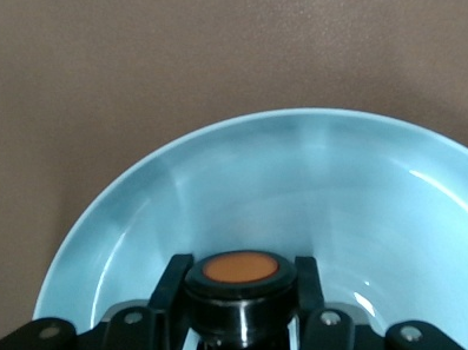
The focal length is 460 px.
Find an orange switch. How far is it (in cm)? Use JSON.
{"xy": [241, 268], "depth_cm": 14.1}
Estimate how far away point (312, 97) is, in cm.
15.3
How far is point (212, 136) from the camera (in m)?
0.14
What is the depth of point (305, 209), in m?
0.15
